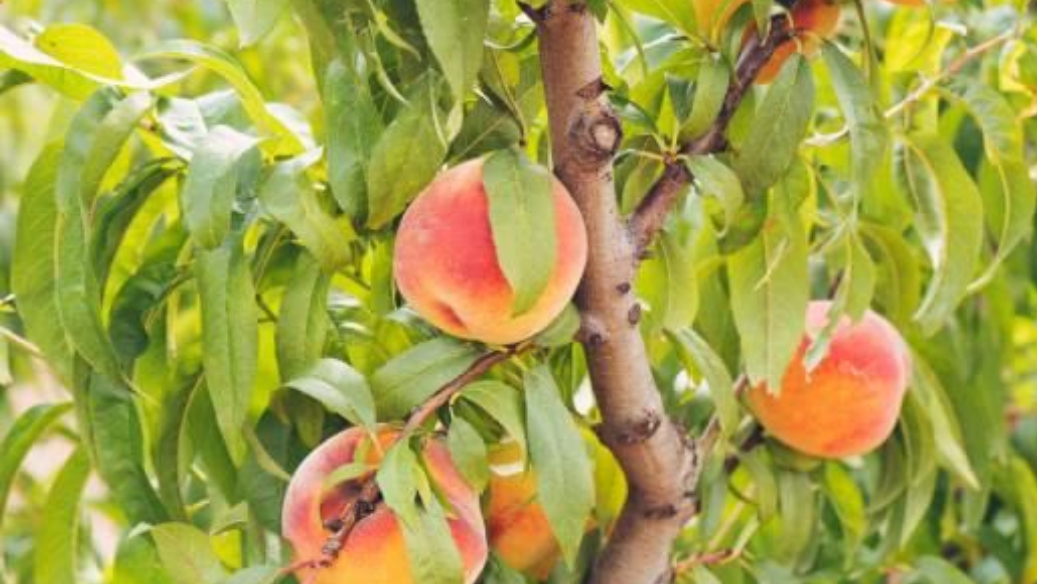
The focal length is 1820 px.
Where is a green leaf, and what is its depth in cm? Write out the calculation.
Position in the image: (39, 264)
Edges: (43, 150), (61, 381)
Size in the image = sqrt((61 - 43)^2 + (381 - 150)^2) = 232 px
Real size ≈ 8.5 cm
Distance from the camera = focal length * real size / size in the image = 1820 * 8.5 / 232 = 66.7 cm
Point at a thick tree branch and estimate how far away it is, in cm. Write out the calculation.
Position in the image: (709, 137)
Edges: (635, 240), (786, 19)
Size in the image = sqrt((786 - 635)^2 + (240 - 19)^2) = 268 px
Real size ≈ 9.7 cm
Distance from the camera = focal length * real size / size in the image = 1820 * 9.7 / 268 = 65.9 cm
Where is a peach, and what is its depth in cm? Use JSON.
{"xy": [375, 534], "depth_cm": 63.2}
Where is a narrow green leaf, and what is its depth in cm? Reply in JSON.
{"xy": [67, 562], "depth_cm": 78.5}
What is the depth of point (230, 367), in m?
0.635
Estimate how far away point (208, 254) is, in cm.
64.5
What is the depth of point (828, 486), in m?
0.872
